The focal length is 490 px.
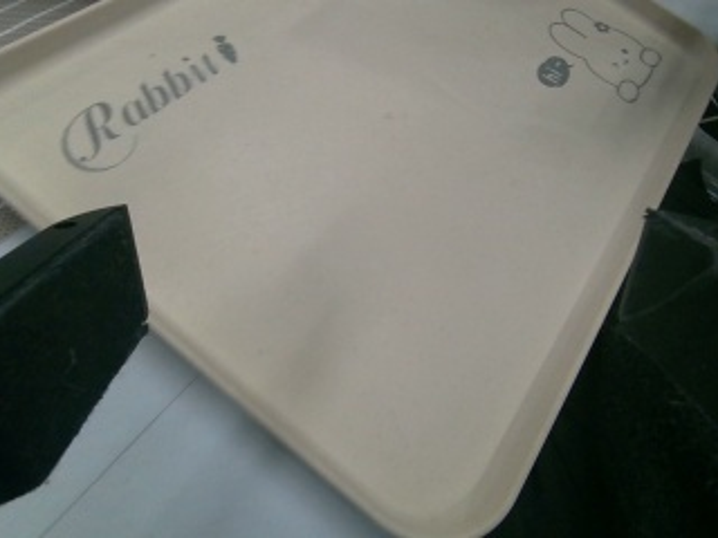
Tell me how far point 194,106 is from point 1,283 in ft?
0.59

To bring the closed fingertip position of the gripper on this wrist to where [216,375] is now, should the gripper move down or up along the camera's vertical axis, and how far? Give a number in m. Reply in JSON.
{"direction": "down", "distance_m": 0.040}

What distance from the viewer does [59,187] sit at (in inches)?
7.47

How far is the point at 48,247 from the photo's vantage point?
70mm

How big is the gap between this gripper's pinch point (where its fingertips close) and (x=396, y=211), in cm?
11.5

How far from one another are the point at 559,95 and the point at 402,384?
20.3cm

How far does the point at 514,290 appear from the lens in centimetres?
21.6

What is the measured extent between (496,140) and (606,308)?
0.10 metres

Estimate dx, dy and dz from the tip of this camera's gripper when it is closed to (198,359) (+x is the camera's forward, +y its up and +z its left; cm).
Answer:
(5.4, -3.5, 5.6)

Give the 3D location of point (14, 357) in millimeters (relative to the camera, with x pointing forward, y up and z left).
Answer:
(60, -11, 43)

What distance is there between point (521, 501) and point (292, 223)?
0.17 m

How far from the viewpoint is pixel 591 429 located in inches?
9.75

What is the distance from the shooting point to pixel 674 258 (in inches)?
2.99

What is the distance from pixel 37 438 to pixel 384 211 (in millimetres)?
172

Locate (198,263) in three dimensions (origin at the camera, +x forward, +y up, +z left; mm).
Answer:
(188, 2, 63)

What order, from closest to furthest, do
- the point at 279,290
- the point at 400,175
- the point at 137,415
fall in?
the point at 137,415
the point at 279,290
the point at 400,175

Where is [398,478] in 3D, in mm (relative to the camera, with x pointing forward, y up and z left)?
(169, -73, -13)

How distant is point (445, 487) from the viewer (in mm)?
171

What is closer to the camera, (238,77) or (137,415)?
(137,415)

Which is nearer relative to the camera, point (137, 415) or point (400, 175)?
point (137, 415)

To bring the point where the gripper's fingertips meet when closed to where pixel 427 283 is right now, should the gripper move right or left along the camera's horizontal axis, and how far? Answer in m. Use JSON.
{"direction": "right", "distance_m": 0.026}

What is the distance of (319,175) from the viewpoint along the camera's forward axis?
220 mm

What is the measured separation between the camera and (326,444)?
0.552 feet

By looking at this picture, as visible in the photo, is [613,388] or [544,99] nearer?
[613,388]

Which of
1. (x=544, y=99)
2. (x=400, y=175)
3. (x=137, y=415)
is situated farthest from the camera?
(x=544, y=99)

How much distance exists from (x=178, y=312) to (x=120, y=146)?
8.1cm

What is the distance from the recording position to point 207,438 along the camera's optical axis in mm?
164
